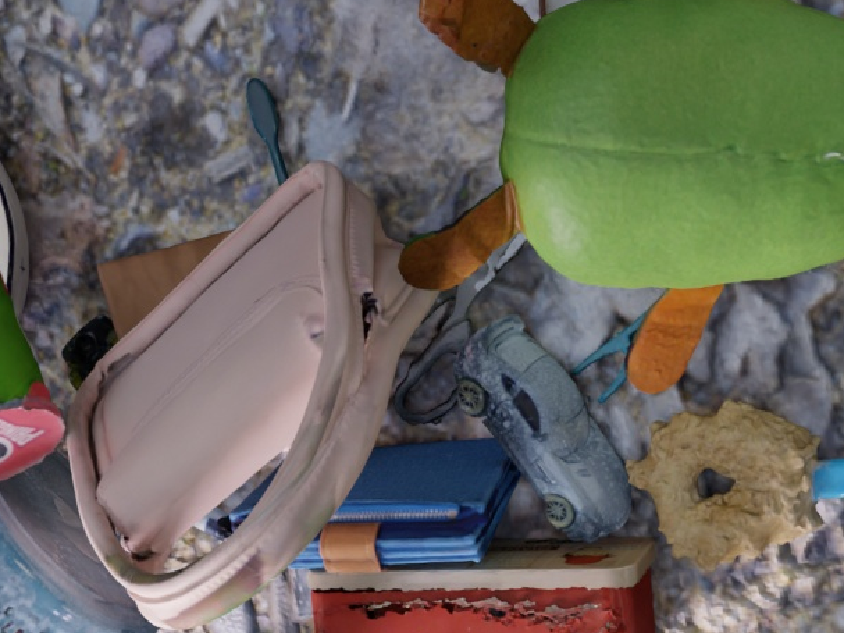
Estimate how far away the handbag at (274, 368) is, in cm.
56.5
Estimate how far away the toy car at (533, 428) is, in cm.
63.3
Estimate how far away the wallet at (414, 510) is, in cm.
64.9
